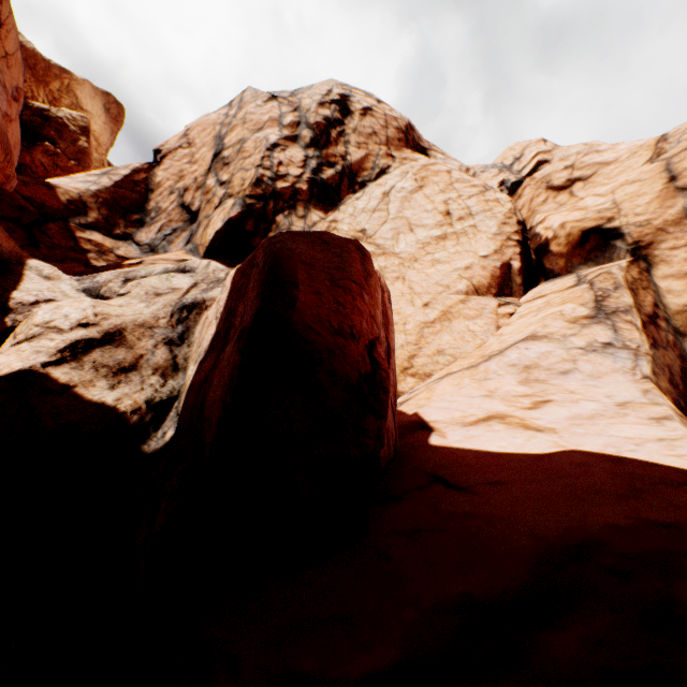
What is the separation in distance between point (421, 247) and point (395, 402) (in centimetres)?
1311

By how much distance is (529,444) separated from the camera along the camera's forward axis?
15.3 ft

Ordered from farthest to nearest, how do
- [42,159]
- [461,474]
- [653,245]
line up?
1. [42,159]
2. [653,245]
3. [461,474]

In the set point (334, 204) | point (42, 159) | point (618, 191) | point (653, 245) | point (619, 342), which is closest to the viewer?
point (619, 342)

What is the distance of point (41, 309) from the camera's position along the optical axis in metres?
5.43

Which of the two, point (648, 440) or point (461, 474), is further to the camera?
point (648, 440)

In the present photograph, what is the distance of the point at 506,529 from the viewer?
3.16 m

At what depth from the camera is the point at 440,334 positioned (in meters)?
11.5

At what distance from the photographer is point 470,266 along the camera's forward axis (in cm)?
1439

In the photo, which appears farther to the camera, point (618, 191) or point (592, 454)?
point (618, 191)

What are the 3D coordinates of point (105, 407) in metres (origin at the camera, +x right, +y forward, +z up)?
(-3.31, 4.79, -0.89)

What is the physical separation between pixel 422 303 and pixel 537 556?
10.5m

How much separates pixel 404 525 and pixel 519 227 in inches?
711

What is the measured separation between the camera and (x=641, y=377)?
7922 millimetres

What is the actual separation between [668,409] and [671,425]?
97 cm

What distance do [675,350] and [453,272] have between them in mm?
7298

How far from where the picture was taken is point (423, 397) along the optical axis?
8.41 m

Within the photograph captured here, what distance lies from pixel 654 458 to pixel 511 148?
1039 inches

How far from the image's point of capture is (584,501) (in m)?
3.36

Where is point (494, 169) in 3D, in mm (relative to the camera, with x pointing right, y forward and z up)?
(10421, 23734, 12053)

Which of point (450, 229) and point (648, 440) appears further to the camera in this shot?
point (450, 229)

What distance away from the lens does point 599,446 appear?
4.46 metres

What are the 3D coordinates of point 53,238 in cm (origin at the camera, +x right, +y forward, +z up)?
(-1416, 1675, 510)
